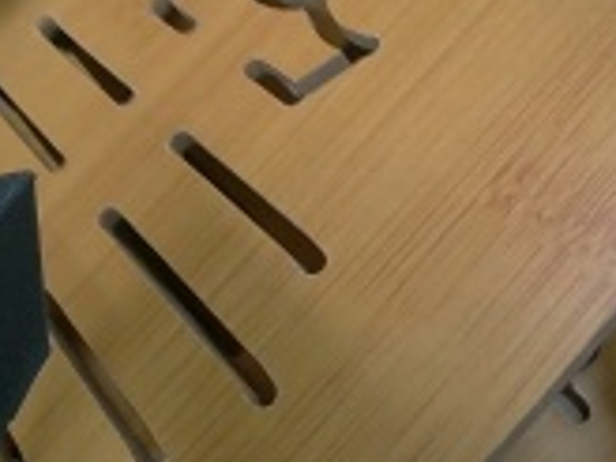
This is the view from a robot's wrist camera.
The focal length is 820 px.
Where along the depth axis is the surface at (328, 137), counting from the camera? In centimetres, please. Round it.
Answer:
about 10 cm
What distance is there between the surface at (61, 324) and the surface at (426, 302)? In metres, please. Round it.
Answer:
about 0.05 m
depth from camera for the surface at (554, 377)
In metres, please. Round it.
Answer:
about 0.08 m
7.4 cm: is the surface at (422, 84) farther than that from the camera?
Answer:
yep
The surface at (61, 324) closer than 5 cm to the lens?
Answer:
nope
